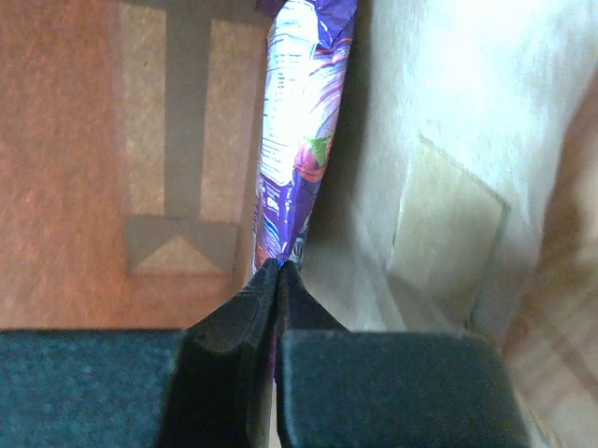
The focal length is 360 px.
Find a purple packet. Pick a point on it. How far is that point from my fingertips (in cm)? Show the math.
Where the fingertips would meet: at (280, 269), depth ≈ 14.9 cm
Purple packet: at (310, 37), depth ≈ 12.8 cm
Ahead = object depth - fingertip depth = 12.8 - 14.9 = -2.1 cm
Right of the fingertips ≈ 1.1 cm
Down from the fingertips ≈ -8.5 cm
Distance = sqrt(ahead^2 + right^2 + down^2) = sqrt((-2.1)^2 + 1.1^2 + (-8.5)^2) = 8.8 cm
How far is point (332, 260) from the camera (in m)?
0.197
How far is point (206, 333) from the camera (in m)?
0.075
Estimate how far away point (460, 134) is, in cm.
11.3
